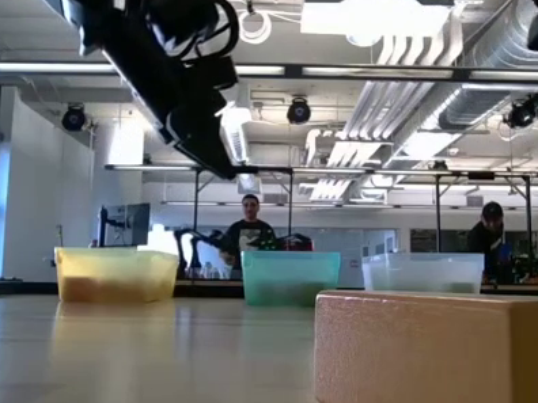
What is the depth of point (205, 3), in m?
0.51
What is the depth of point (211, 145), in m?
0.51
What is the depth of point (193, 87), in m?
0.50
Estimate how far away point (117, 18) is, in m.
0.47
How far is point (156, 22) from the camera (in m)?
0.50
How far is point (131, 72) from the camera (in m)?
0.48
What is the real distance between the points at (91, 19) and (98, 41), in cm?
3.7
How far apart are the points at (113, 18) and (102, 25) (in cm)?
1.4
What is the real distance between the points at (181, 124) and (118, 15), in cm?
14.6
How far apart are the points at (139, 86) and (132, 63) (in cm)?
2.4
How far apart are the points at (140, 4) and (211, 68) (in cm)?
10.7
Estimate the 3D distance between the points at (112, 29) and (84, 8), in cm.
3.5
